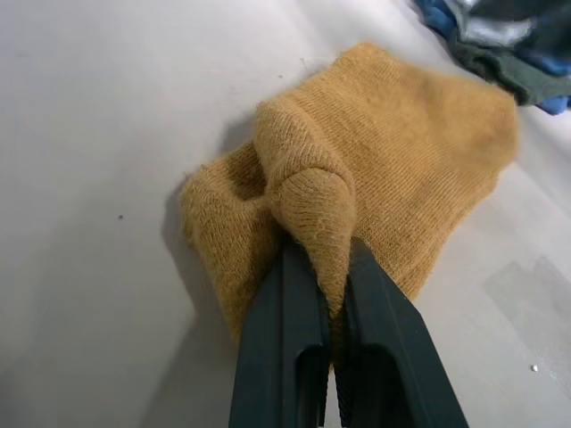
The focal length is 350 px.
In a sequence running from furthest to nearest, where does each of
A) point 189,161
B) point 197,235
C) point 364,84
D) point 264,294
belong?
point 364,84 > point 189,161 > point 197,235 > point 264,294

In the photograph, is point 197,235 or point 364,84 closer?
point 197,235

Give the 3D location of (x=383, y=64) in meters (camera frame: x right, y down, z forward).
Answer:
(0.042, -0.070, 0.160)

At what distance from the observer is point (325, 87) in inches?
5.77

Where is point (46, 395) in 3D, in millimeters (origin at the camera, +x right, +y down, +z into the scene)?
(-49, 36, 70)

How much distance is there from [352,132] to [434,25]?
26.6cm

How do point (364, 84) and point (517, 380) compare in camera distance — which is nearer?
point (517, 380)

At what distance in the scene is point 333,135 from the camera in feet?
0.418

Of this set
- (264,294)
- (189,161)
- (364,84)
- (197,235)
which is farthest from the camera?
(364,84)

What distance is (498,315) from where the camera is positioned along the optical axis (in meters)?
0.135

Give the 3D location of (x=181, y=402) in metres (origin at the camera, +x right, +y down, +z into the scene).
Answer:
(-0.024, 0.042, 0.078)

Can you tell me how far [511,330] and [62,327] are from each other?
148 millimetres

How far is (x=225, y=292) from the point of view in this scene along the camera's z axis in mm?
86

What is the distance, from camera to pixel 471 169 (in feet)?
0.482

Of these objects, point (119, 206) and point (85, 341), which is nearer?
point (85, 341)

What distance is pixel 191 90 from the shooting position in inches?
5.67

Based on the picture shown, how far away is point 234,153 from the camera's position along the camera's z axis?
0.378ft

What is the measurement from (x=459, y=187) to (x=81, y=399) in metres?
0.137

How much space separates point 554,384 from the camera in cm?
12.6

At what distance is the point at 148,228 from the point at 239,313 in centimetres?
3.7

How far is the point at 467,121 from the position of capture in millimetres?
159

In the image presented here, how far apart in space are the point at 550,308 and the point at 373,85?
0.123m

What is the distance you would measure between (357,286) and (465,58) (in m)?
0.307
